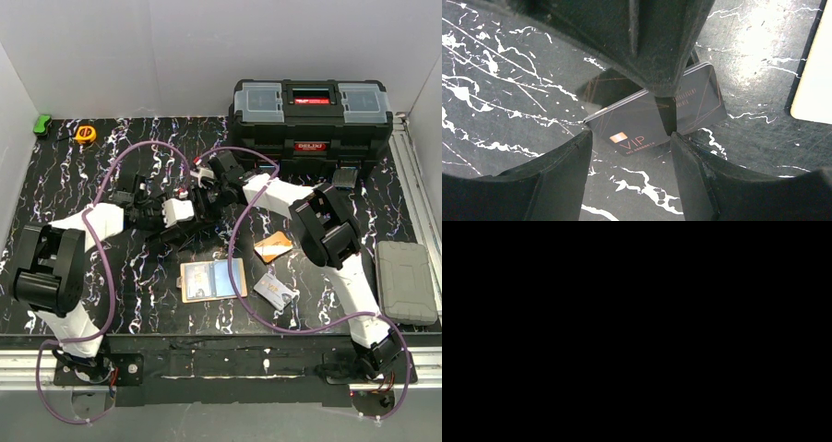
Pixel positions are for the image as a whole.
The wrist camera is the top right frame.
Distance from the fingertips to the black VIP card at pixel (639,124): 12 mm.
